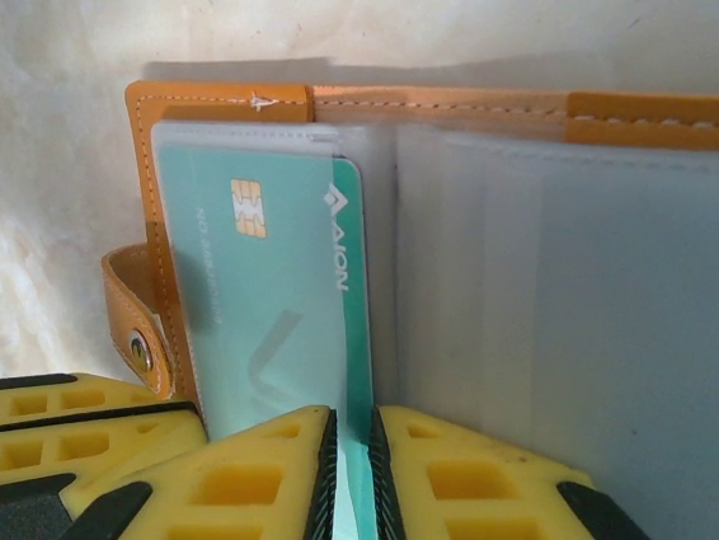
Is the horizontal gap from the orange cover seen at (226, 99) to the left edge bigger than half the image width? No.
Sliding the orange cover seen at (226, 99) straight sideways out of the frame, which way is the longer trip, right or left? Right.
